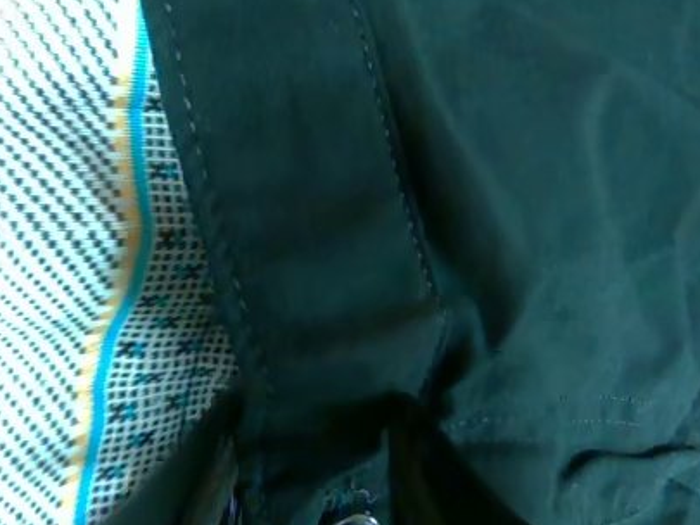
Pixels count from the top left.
What left/right and up/down correction puts the black fabric at (522,132) dead ahead of the jaws in inches? Answer in a sentence.
Go 1.7 inches to the right and 1.4 inches up.
Report the distance the black fabric at (522,132) lies ahead of the fingertips along the gripper's heading. Measure in inches. Tell me briefly.
Estimated 1.8 inches.
